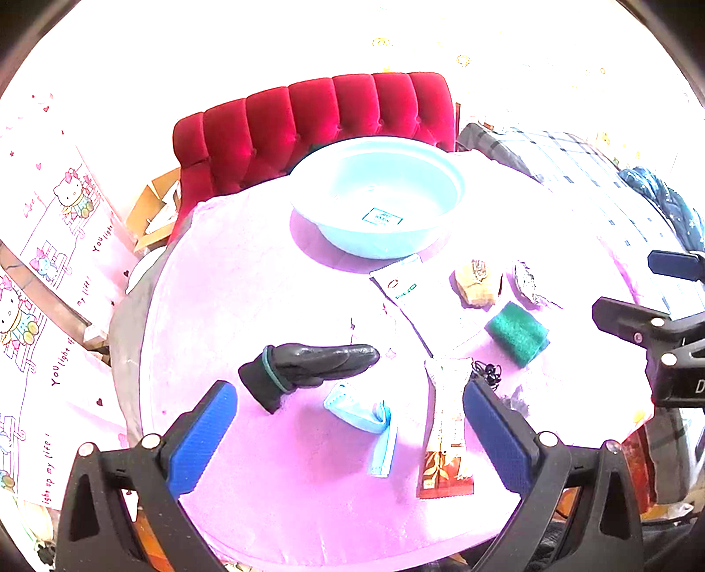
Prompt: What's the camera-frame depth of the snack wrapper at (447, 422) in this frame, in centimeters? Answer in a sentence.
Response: I'd estimate 21.8cm.

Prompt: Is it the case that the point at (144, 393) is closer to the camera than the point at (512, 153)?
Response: Yes

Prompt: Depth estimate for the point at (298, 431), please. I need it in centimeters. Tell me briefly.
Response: Estimated at 25.3cm.

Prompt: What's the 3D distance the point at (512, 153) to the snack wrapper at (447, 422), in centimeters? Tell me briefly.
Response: Close to 109.3cm.

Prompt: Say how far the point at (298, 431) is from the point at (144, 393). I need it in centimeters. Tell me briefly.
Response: Estimated: 22.3cm.

